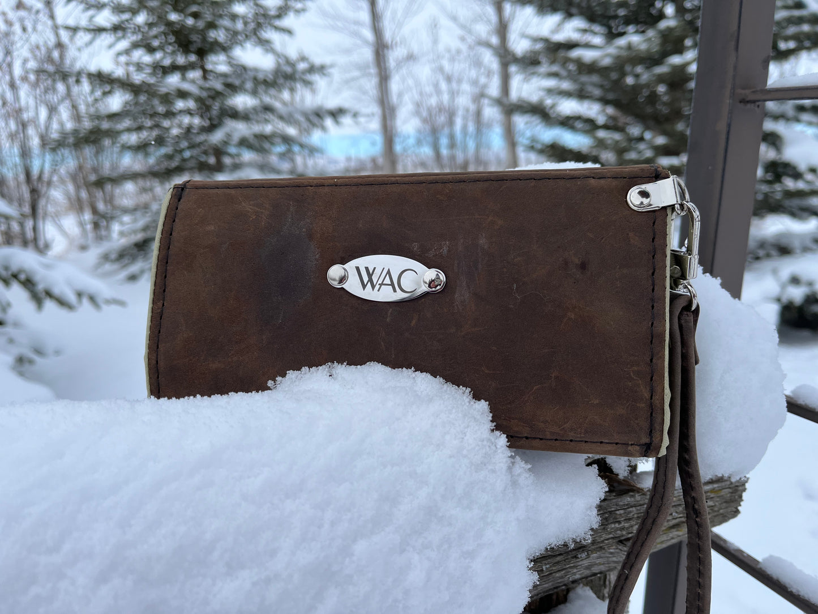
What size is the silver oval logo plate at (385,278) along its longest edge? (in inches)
It comes to about 1.8 in.
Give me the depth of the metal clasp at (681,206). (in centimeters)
It's roughly 21.6 cm from the lens.
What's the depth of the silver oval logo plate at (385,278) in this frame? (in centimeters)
It's roughly 23.5 cm from the lens.
